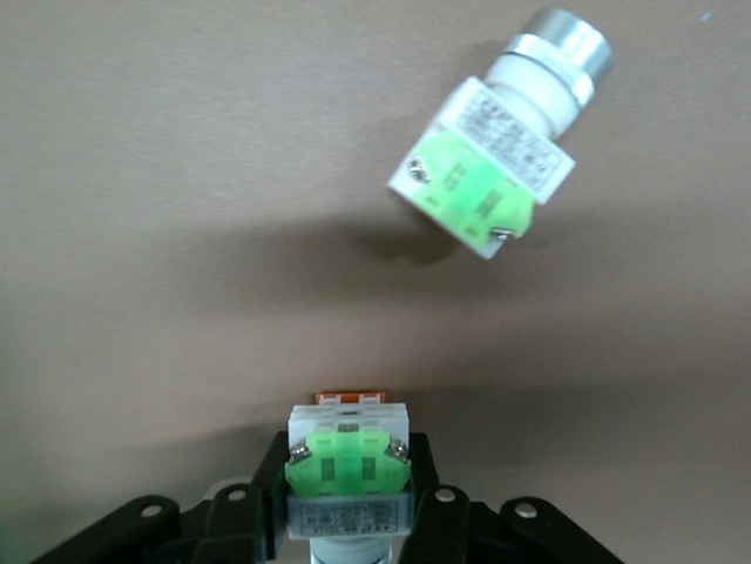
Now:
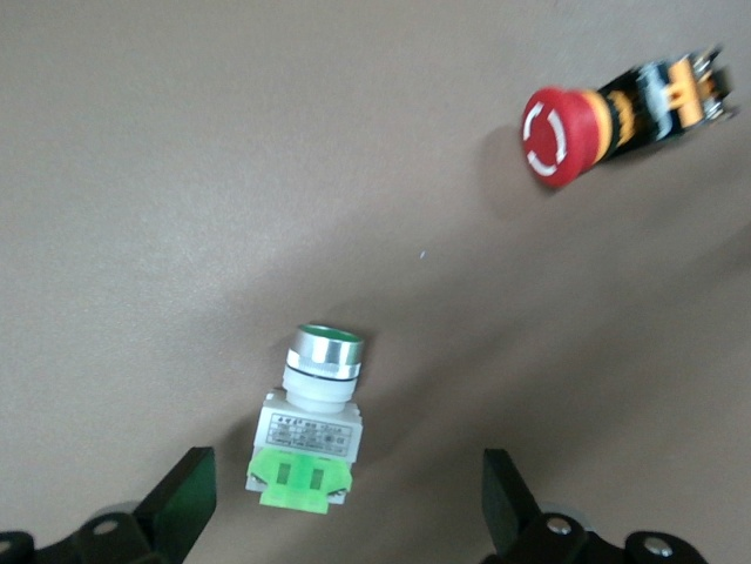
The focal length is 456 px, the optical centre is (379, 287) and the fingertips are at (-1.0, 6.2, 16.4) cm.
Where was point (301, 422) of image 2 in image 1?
[508, 119]
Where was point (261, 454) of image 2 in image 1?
[439, 137]
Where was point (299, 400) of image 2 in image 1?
[513, 95]
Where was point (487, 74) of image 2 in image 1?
out of view
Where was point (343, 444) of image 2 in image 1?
[542, 175]
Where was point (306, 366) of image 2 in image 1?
[544, 53]
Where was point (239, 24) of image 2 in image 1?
out of view
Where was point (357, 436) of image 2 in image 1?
[562, 173]
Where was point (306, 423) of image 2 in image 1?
[513, 124]
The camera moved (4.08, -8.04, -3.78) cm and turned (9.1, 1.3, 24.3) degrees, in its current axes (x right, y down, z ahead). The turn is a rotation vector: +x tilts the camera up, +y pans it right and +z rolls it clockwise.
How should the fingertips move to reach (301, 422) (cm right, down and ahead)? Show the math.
Match in image 1: (508, 119)
Lens distortion: small
With the camera's turn undone = (508, 119) rotated by (-9.1, -1.3, -24.3) degrees = (430, 163)
Disparity in y = 163 - 422 = -259 px
Pixels from centre = 163 - 287 = -124 px
Depth = (focal length · move down - pixels from centre · move ahead) / disparity = (456 · (-8.04) - (-124) · (-3.78)) / (-259) = (-3666.24 - 468.72) / (-259) = -4134.96 / (-259) = 16.0 cm
Right of the camera = (x - centre x) · depth / focal length = (301 - 379) · 16.0 / 456 = -2.7 cm
Down from the camera = (y - centre y) · depth / focal length = (422 - 287) · 16.0 / 456 = 4.7 cm
From the fingertips = (right, down, depth) - fingertips = (-2.7, 4.7, 16.0) - (-1.0, 6.2, 16.4) = (-1.7, -1.5, -0.4) cm
Between the fingers? maybe
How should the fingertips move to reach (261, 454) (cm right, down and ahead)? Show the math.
Match in image 1: (439, 137)
Lens distortion: small
With the camera's turn undone = (439, 137) rotated by (-9.1, -1.3, -24.3) degrees = (377, 203)
Disparity in y = 203 - 454 = -251 px
Pixels from centre = 203 - 287 = -84 px
Depth = (focal length · move down - pixels from centre · move ahead) / disparity = (456 · (-8.04) - (-84) · (-3.78)) / (-251) = (-3666.24 - 317.52) / (-251) = -3983.76 / (-251) = 15.9 cm
Right of the camera = (x - centre x) · depth / focal length = (261 - 379) · 15.9 / 456 = -4.1 cm
Down from the camera = (y - centre y) · depth / focal length = (454 - 287) · 15.9 / 456 = 5.8 cm
From the fingertips = (right, down, depth) - fingertips = (-4.1, 5.8, 15.9) - (-1.0, 6.2, 16.4) = (-3.1, -0.4, -0.5) cm
Between the fingers? maybe
